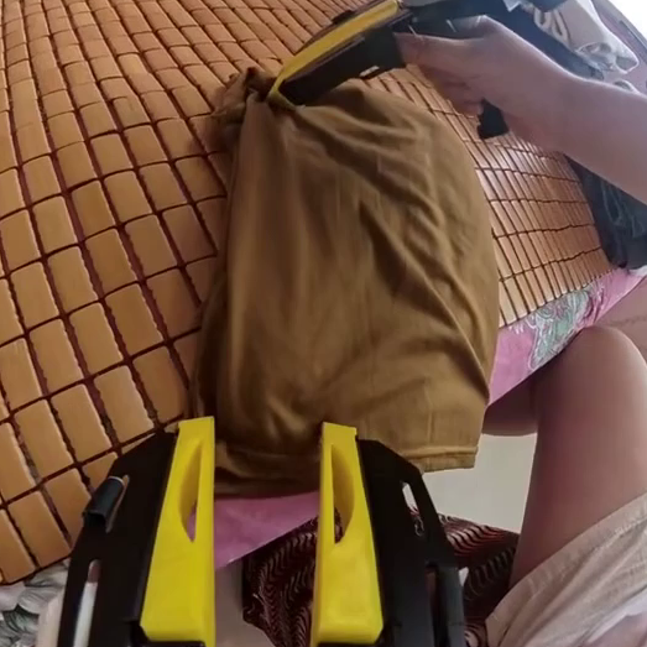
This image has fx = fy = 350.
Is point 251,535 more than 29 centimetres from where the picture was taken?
nope
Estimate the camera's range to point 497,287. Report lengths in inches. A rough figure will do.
12
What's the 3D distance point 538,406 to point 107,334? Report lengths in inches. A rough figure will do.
21
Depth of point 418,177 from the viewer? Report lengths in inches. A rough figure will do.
11
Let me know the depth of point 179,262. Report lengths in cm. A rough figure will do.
22
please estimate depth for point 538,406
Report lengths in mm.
456
